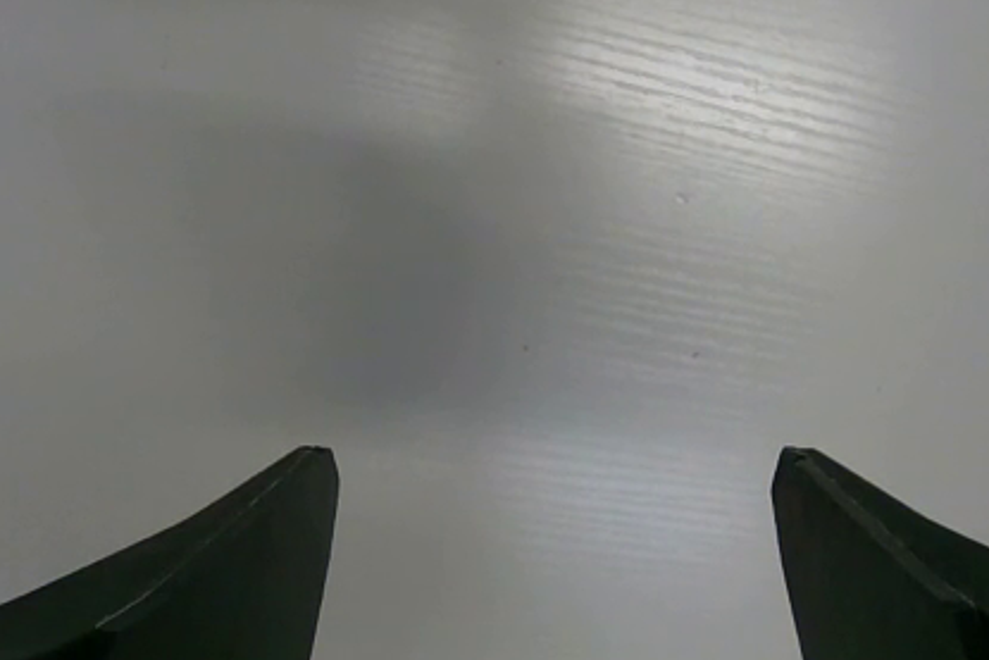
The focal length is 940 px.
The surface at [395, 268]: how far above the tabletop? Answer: 0.0 centimeters
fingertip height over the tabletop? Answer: 13.7 centimeters
